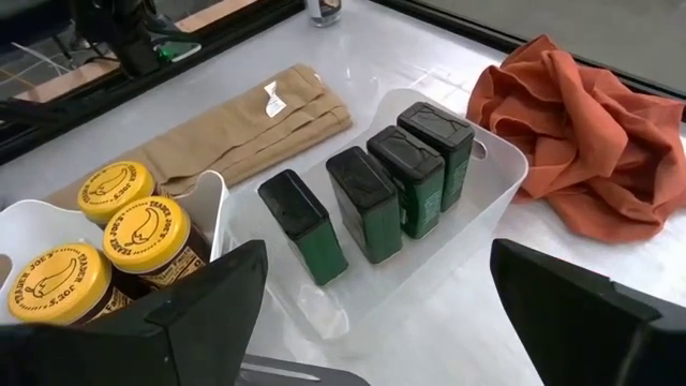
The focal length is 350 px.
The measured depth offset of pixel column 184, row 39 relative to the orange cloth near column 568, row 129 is 0.251 meters.
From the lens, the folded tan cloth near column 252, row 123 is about 0.428 meters away.
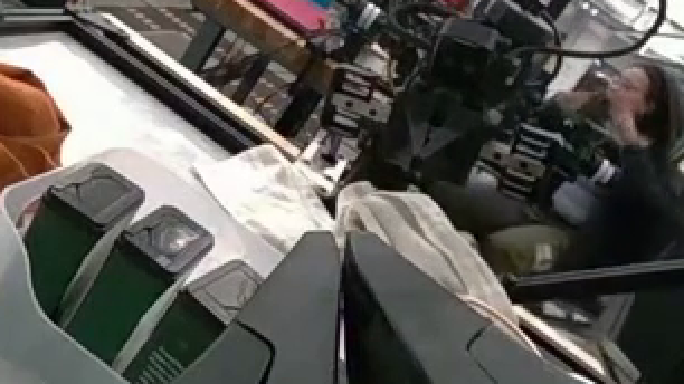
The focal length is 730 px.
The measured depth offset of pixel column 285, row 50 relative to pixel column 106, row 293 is 1.481 meters.
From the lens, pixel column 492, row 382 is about 0.065 meters away.
